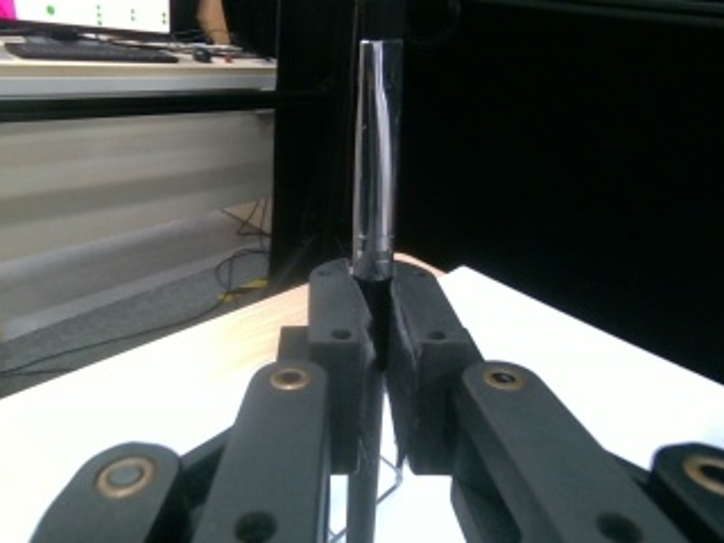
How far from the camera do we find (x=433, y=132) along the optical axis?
1300mm

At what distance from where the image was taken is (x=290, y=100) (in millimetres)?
1249

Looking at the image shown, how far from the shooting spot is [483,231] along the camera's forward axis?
127.1 centimetres

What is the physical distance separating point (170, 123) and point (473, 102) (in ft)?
2.927

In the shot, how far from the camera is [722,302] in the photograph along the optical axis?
3.184 feet

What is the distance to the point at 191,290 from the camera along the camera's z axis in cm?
175.7

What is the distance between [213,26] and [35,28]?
80.5 centimetres

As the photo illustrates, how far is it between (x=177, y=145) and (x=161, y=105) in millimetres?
550

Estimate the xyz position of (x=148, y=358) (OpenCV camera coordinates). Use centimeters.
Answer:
(-18.7, 7.6, 41.5)

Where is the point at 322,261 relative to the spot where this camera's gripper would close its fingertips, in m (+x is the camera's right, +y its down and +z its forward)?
(-0.133, -0.041, 1.497)

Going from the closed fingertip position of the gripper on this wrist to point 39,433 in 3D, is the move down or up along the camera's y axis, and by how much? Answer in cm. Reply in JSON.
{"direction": "down", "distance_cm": 10.7}

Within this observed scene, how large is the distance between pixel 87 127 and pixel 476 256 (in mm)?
1094

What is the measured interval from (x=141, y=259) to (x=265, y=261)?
0.503 m

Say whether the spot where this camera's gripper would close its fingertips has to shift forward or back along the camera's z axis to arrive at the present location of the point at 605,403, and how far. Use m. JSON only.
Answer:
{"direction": "forward", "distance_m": 0.326}

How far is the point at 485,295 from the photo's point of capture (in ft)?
1.910

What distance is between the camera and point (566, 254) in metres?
1.143

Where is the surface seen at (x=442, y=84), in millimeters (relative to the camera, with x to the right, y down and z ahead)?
(198, -468, 1248)

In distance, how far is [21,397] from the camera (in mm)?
353

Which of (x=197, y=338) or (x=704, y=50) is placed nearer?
(x=197, y=338)

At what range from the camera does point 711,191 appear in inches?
36.95

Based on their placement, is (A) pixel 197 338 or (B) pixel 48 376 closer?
(A) pixel 197 338

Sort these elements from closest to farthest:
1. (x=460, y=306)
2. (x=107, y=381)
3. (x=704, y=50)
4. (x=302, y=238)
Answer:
(x=107, y=381), (x=460, y=306), (x=704, y=50), (x=302, y=238)

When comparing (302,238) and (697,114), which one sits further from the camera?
(302,238)

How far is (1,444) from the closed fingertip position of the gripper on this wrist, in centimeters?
33.7

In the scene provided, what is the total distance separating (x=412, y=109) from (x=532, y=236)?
0.462 metres

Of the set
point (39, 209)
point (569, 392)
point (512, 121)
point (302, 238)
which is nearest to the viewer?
point (569, 392)

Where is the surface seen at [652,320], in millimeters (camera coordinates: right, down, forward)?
(598, 101, 1062)
